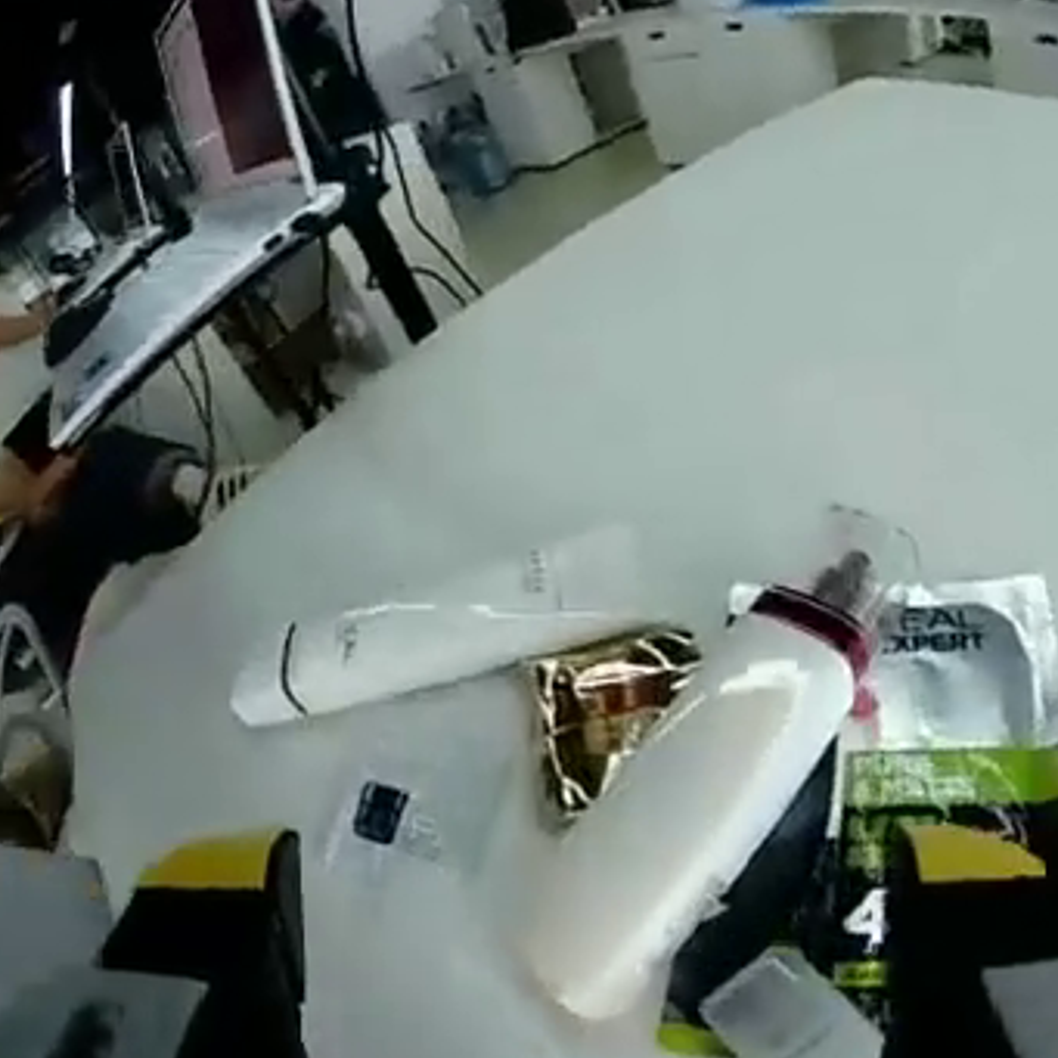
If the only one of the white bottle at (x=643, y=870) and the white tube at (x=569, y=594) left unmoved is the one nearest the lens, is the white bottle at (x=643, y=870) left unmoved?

yes

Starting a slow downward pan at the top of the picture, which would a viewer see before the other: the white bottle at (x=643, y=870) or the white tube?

the white tube

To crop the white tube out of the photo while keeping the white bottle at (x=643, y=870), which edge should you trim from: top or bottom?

top

